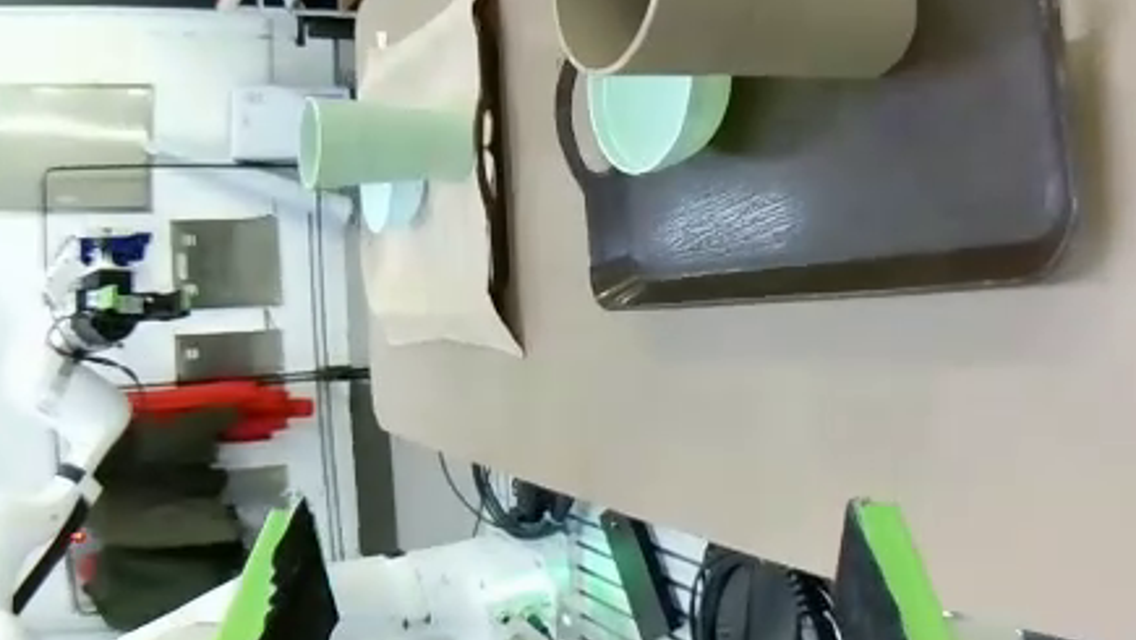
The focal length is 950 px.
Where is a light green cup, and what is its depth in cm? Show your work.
Position in the image: (356, 142)
Endpoints: (387, 105), (387, 181)
Apparent span = 181 - 105 = 76 px
Real span ≈ 7.1 cm
Distance = focal length × real span / apparent span = 950 × 7.1 / 76 = 88.8 cm
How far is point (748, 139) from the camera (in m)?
0.549
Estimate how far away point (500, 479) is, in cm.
116.0
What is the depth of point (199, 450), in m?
3.910
